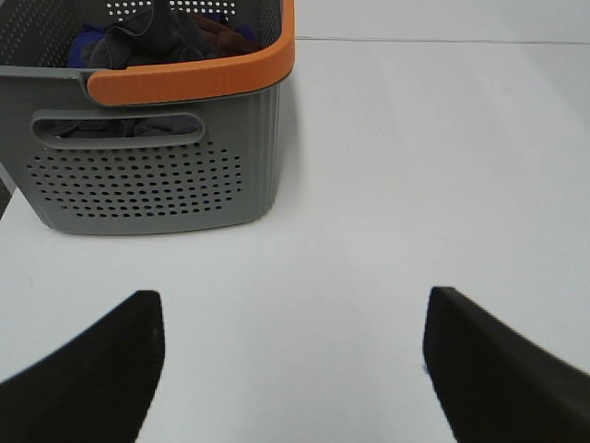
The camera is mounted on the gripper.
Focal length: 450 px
Prompt: To reach the grey perforated basket @ (139, 180), which vertical direction in the picture must the dark charcoal-grey towel @ (161, 31) travel?
Response: Down

Prompt: left or right: which way should the grey perforated basket @ (139, 180) move to be centred horizontally in the shot?
Response: Right

Prompt: Can you tell if the dark charcoal-grey towel @ (161, 31) is to the right of your hand?
Response: No

